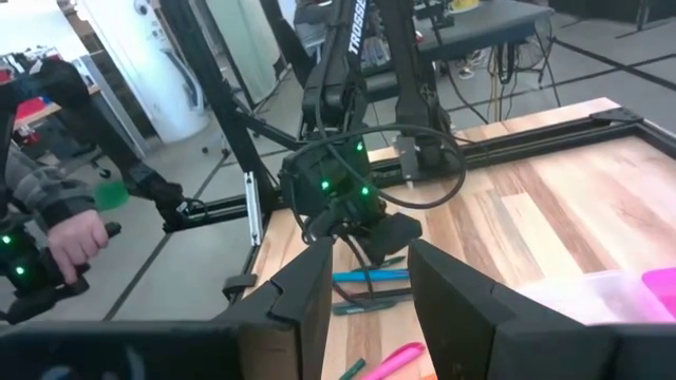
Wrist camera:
wrist cam up-down from the gripper's centerline to the pink pen located at 412,349: down 26 cm
Cam view up-or-down from the gripper axis for the dark green pen located at 360,364: down
fingertip plane to the pink pen located at 412,349: 22 cm
the pink pen located at 412,349 sideways correction: right 8 cm
fingertips to the dark green pen located at 360,364 along approach axis: 22 cm
